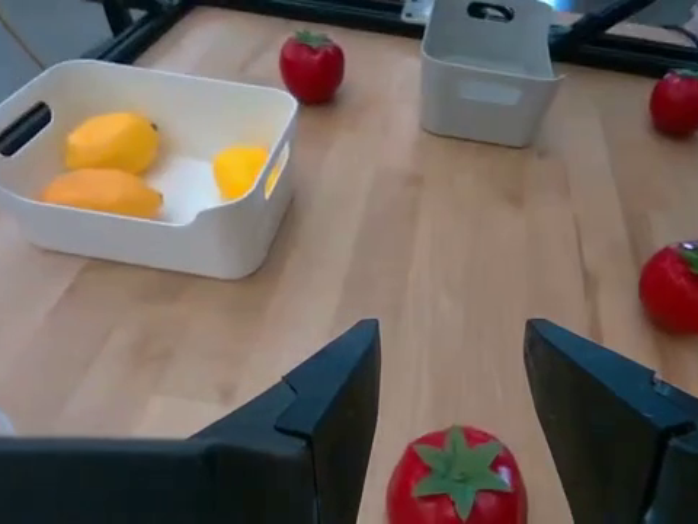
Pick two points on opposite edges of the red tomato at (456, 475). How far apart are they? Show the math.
True size ≈ 6.0 cm
Edges: (393, 475), (519, 475)
Apparent size = 519 - 393 = 126 px
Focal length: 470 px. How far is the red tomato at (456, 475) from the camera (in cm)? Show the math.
Distance = focal length * true size / apparent size = 470 * 6.0 / 126 = 22.4 cm
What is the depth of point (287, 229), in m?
0.385
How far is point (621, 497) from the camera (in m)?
0.067
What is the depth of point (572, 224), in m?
0.424
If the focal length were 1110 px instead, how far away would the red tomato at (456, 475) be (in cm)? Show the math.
Distance = focal length * true size / apparent size = 1110 * 6.0 / 126 = 52.9 cm
